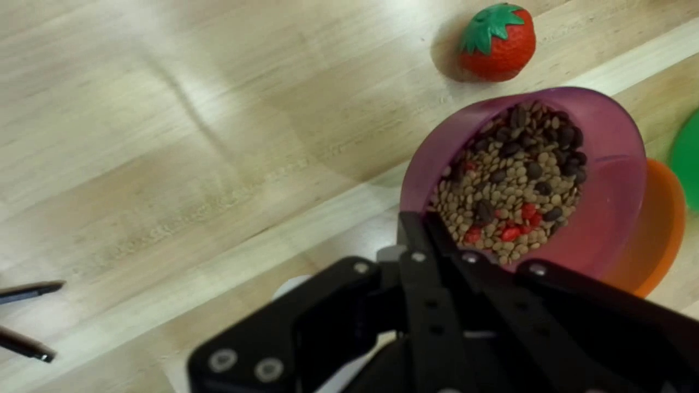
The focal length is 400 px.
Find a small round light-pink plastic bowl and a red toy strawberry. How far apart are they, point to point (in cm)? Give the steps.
Small round light-pink plastic bowl: pixel (609, 191), depth ≈ 20.9 cm
Red toy strawberry: pixel (513, 52), depth ≈ 23.3 cm
Offset across the image ≈ 9.0 cm
Depth offset = 23.3 − 20.9 = 2.4 cm
Straight-line distance = √(offset across the image² + depth offset²) = √(9.0² + 2.4²) = 9.3 cm
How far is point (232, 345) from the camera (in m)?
0.09
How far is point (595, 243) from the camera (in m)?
0.21
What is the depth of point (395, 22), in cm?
25.7
